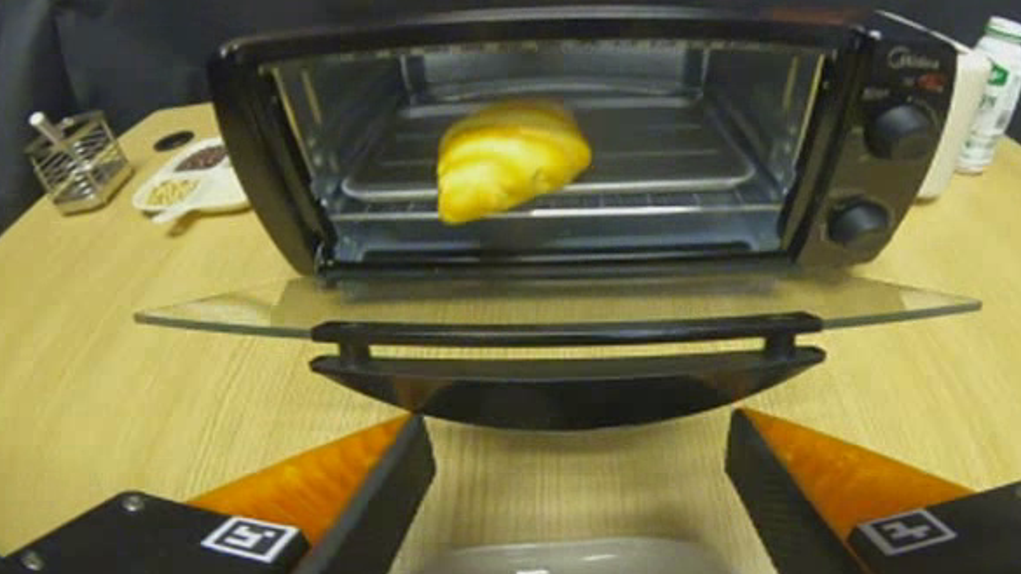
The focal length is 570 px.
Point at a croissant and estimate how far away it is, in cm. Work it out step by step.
Pixel: (512, 159)
Opposite edges: (437, 180), (580, 132)
Apparent size = √((580 − 437)² + (180 − 132)²) = 151 px
Physical size ≈ 8.0 cm
Distance from the camera = focal length × physical size / apparent size = 570 × 8.0 / 151 = 30.2 cm
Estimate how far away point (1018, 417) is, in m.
0.225
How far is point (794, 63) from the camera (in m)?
0.278
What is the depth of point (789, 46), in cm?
23.5
